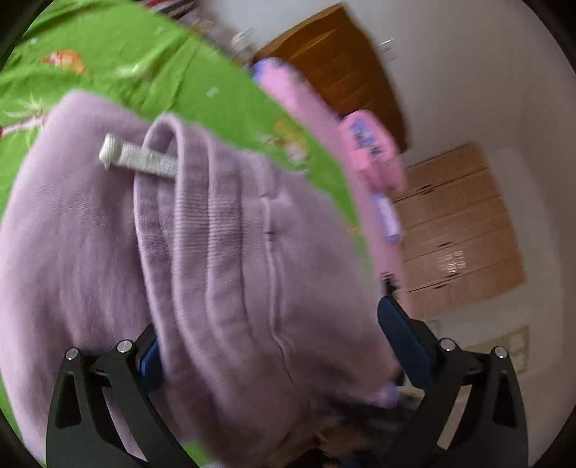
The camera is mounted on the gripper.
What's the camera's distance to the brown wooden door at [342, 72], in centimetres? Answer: 117.6 cm
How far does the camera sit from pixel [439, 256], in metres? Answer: 2.337 m
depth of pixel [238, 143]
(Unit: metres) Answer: 0.250 m
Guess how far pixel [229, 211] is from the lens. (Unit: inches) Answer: 4.1 in
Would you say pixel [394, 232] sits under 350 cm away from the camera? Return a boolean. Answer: true
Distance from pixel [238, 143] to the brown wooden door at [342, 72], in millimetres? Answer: 1428 mm
